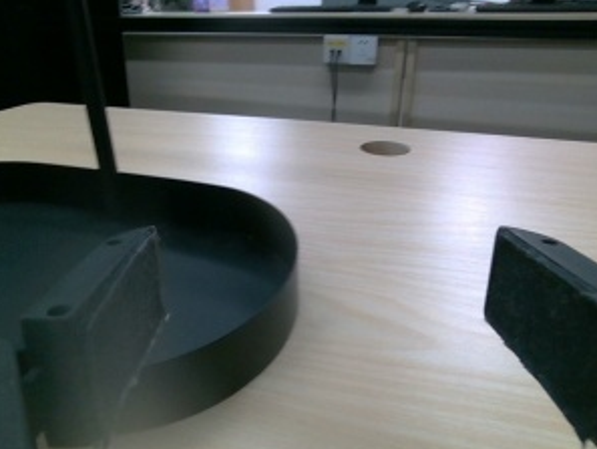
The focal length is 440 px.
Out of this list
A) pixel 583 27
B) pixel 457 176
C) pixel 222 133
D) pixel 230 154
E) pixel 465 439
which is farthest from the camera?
pixel 583 27

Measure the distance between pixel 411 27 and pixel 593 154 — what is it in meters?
0.94

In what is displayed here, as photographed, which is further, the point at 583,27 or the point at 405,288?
the point at 583,27

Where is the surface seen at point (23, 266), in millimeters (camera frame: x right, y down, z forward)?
(-155, 24, 239)

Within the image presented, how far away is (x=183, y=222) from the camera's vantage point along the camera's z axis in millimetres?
283

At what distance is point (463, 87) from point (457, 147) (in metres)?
0.97

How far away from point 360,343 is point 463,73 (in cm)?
127.6

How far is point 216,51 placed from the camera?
1523 millimetres

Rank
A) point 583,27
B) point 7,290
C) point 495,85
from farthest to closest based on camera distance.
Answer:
point 495,85
point 583,27
point 7,290

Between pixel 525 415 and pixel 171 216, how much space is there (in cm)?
21.9

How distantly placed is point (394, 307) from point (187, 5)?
7.255ft

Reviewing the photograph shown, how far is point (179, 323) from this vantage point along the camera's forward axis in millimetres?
198

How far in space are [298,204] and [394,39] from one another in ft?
3.86

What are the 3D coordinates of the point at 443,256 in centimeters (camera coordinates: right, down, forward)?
(8.4, 1.9, 25.6)

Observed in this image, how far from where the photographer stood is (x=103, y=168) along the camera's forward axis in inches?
10.66

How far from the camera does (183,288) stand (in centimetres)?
22.0

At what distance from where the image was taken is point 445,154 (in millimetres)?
424

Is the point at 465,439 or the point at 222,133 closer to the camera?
the point at 465,439

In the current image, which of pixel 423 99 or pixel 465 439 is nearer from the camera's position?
pixel 465 439

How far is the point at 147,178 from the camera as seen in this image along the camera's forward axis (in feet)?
0.90

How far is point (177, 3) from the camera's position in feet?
6.57

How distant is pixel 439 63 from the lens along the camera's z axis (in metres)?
1.30

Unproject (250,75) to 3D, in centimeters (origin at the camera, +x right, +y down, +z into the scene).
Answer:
(-17.0, -52.1, 152.2)
